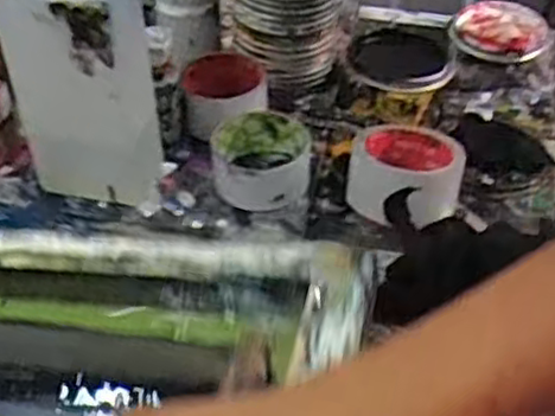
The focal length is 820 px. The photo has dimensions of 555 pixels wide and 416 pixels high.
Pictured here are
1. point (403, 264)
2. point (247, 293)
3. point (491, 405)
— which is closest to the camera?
point (491, 405)

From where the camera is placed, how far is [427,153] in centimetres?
71.5

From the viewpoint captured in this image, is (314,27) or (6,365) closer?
(6,365)

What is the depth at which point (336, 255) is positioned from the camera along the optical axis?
50.7cm

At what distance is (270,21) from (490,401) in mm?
496

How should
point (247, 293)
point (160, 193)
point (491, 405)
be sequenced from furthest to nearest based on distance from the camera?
point (160, 193) → point (247, 293) → point (491, 405)

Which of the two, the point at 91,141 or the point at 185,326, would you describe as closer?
the point at 185,326

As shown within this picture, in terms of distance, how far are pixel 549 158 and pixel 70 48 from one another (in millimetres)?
439

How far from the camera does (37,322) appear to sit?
0.554 m

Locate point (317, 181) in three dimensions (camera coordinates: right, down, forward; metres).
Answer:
(0.035, -0.023, 0.719)

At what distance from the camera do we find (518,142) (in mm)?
772

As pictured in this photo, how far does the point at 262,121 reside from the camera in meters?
0.722

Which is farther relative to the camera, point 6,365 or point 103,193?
point 103,193

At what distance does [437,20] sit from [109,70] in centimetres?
46.5

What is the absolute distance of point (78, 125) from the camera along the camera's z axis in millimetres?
644

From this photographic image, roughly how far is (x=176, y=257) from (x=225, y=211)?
18.4 cm

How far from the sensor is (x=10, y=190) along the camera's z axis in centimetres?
71.5

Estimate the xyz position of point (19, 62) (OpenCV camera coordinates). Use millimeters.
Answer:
(-194, -110, 616)

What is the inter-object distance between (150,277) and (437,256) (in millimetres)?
239

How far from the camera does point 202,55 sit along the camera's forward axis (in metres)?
0.810

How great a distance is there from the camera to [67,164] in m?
0.679

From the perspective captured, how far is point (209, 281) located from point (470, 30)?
519 millimetres

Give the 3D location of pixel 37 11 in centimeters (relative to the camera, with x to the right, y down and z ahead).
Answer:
(-17.0, -13.9, 57.9)
